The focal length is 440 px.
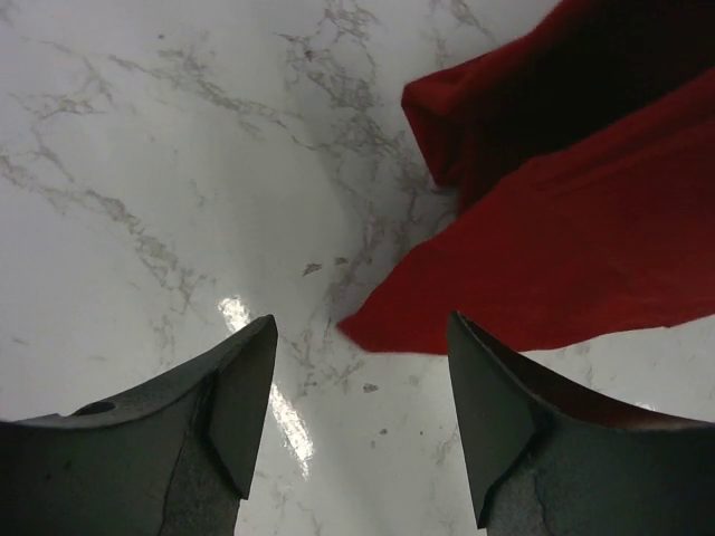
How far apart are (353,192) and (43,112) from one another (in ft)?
0.627

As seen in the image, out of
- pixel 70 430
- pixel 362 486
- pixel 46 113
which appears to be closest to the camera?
pixel 70 430

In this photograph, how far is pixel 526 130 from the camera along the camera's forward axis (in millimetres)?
284

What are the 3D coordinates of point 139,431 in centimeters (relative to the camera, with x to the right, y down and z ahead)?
(-3.1, 2.3, 6.1)

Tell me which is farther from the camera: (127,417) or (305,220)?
(305,220)

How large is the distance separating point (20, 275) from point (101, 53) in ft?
0.465

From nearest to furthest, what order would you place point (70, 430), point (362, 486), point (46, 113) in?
point (70, 430) < point (46, 113) < point (362, 486)

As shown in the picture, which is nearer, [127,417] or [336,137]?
[127,417]

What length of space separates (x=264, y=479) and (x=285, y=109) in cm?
24.5

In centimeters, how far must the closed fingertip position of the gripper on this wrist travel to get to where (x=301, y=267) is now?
14.7

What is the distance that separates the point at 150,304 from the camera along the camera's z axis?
0.273 metres

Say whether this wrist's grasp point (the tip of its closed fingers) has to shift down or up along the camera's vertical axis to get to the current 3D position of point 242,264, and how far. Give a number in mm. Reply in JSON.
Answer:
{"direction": "up", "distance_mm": 22}

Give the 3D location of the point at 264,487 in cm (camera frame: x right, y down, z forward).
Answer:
(-6.7, 14.7, 29.3)

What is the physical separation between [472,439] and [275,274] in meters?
0.195

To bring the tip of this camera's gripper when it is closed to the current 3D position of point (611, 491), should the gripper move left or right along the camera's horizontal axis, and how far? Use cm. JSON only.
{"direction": "right", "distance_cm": 3.4}

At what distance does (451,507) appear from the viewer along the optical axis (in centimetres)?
31.9

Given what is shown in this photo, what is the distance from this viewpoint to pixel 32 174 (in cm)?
25.7

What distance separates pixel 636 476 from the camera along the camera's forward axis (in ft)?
0.167

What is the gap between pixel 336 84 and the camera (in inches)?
11.27

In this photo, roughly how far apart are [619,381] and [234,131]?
33.8 cm

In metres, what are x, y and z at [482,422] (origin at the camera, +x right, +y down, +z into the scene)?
(0.029, 0.037, 0.107)

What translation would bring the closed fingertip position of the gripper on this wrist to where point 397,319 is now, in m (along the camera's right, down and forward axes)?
(0.022, 0.013, 0.126)

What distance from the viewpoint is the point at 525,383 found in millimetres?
88

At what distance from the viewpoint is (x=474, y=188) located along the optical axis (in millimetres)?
283

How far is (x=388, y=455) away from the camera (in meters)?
0.308

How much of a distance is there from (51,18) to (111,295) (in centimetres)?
16.6
